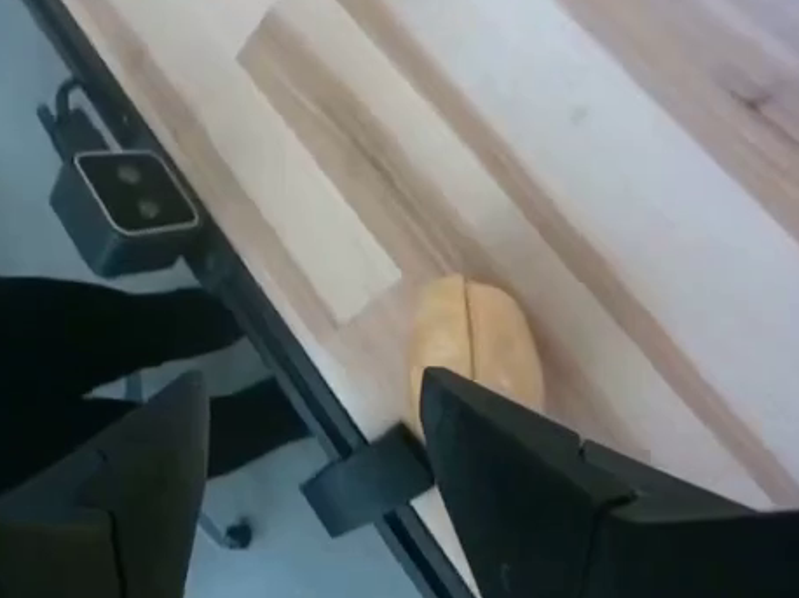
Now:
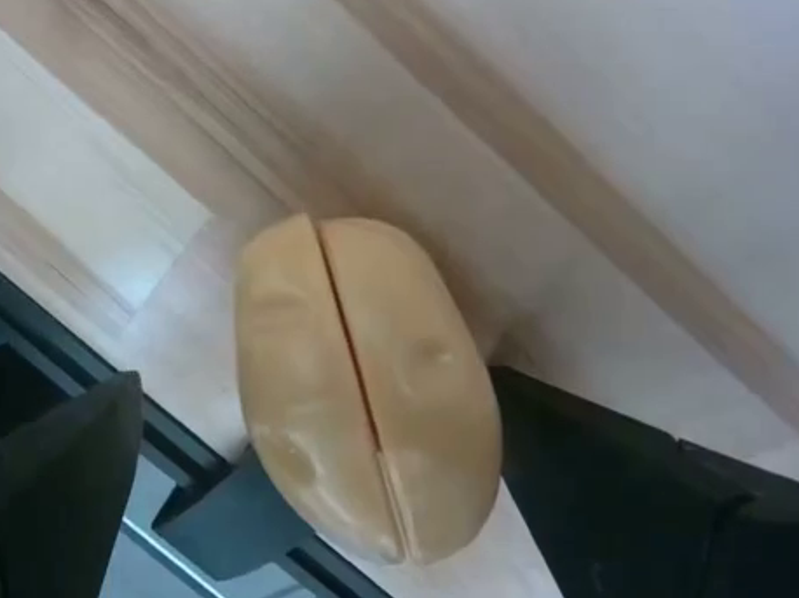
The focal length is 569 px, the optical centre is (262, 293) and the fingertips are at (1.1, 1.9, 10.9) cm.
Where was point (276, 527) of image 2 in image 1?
[383, 493]
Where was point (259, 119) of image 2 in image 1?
[442, 230]
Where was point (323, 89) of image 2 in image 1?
[481, 221]
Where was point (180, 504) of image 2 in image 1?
[322, 474]
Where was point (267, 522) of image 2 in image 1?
[378, 489]
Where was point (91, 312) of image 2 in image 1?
[311, 323]
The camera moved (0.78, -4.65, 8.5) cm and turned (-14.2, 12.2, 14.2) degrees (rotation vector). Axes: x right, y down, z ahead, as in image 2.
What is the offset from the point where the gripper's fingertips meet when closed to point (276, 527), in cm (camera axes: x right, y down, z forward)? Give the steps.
In image 1: (383, 493)
Lens distortion: small
With the camera's turn undone = (383, 493) rotated by (14.2, -12.2, -14.2) degrees = (283, 324)
Parallax in y = 324 - 527 = -203 px
Pixels from centre = 324 - 293 = 31 px
Depth = (focal length × move down - pixels from centre × move ahead) / parallax = (569 × (-4.65) - 31 × 8.5) / (-203) = (-2645.85 - 263.5) / (-203) = -2909.35 / (-203) = 14.3 cm
Right of the camera = (x - centre x) × depth / focal length = (276 - 262) × 14.3 / 569 = 0.4 cm
Down from the camera = (y - centre y) × depth / focal length = (527 - 293) × 14.3 / 569 = 5.9 cm
Offset = (right, down, depth) - fingertips = (0.4, 5.9, 14.3) - (1.1, 1.9, 10.9) = (-0.7, 4.0, 3.4) cm
Between the fingers? no
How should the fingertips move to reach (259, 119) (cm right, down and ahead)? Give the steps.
In image 1: (442, 230)
Lens distortion: small
With the camera's turn undone = (442, 230) rotated by (14.2, -12.2, -14.2) degrees = (285, 57)
Parallax in y = 57 - 119 = -62 px
Pixels from centre = 57 - 293 = -236 px
Depth = (focal length × move down - pixels from centre × move ahead) / parallax = (569 × (-4.65) - (-236) × 8.5) / (-62) = (-2645.85 - (-2006)) / (-62) = -639.85 / (-62) = 10.3 cm
Right of the camera = (x - centre x) × depth / focal length = (259 - 262) × 10.3 / 569 = -0.1 cm
Down from the camera = (y - centre y) × depth / focal length = (119 - 293) × 10.3 / 569 = -3.1 cm
Offset = (right, down, depth) - fingertips = (-0.1, -3.1, 10.3) - (1.1, 1.9, 10.9) = (-1.2, -5.0, -0.6) cm
Between the fingers? no
